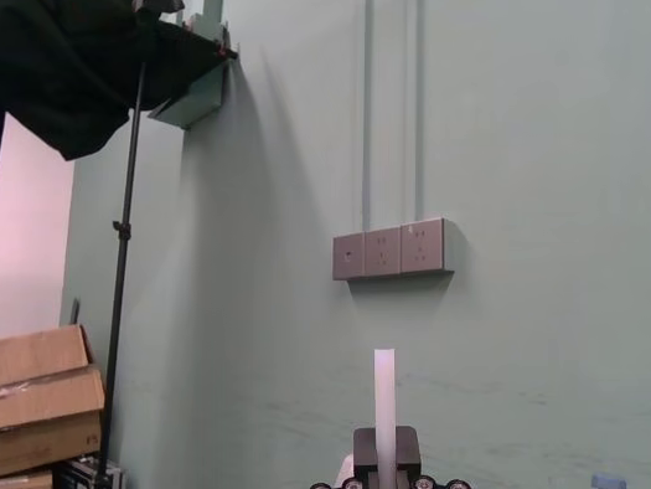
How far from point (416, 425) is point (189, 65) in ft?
3.39

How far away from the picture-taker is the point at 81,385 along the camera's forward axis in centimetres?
167.6

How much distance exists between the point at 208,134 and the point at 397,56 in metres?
0.72

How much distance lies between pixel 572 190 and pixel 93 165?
2147mm

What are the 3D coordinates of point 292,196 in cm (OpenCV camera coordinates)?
(-7.7, -11.1, 116.0)

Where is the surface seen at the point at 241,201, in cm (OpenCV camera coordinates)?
(-22.2, -11.2, 132.0)

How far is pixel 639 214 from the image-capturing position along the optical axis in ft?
2.00

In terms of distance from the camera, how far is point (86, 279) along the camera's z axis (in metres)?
2.19

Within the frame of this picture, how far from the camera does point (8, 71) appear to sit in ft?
3.52

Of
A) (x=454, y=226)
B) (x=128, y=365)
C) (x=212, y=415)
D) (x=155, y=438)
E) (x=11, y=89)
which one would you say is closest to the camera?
(x=454, y=226)

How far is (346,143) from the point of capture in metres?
1.04

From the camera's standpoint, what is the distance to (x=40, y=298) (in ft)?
7.76

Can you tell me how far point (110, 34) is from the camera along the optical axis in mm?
1116

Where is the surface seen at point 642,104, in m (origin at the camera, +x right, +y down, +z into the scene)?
(0.419, -0.185, 0.626)

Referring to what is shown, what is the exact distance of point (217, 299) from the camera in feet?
4.42

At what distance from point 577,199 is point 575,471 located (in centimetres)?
37.4

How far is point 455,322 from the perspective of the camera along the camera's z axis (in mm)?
792

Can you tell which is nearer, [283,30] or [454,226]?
[454,226]

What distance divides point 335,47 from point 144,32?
44.0 centimetres

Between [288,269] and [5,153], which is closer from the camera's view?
[288,269]

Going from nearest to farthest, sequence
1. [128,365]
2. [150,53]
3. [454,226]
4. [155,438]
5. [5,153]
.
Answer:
1. [454,226]
2. [150,53]
3. [155,438]
4. [128,365]
5. [5,153]

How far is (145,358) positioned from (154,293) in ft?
0.72

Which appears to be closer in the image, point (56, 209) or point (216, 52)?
point (216, 52)
